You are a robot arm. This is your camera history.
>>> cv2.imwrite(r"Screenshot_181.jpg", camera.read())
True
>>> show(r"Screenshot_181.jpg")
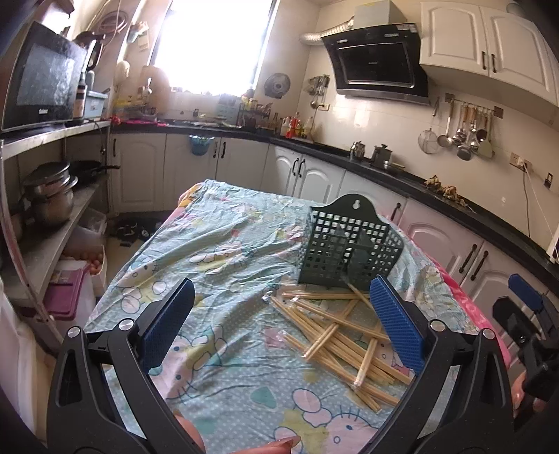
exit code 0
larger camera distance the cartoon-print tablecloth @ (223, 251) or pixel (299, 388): The cartoon-print tablecloth @ (223, 251)
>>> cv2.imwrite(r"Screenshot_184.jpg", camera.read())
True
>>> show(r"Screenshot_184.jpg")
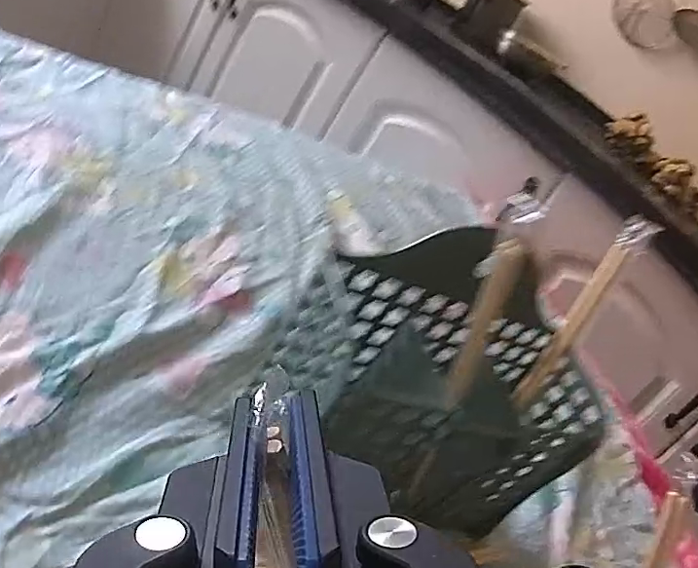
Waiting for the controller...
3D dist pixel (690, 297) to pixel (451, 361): 22.4 in
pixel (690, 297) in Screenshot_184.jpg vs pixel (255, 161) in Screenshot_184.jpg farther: Pixel (690, 297) in Screenshot_184.jpg
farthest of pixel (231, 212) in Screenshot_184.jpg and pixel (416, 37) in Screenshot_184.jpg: Pixel (416, 37) in Screenshot_184.jpg
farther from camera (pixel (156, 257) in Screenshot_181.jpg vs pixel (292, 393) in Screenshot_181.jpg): Pixel (156, 257) in Screenshot_181.jpg
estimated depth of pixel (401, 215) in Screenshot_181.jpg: 33.0 in
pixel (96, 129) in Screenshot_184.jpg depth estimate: 18.5 in
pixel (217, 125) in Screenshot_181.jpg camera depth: 61.7 in
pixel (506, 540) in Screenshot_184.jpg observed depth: 14.6 in
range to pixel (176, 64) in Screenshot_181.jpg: 56.5 in
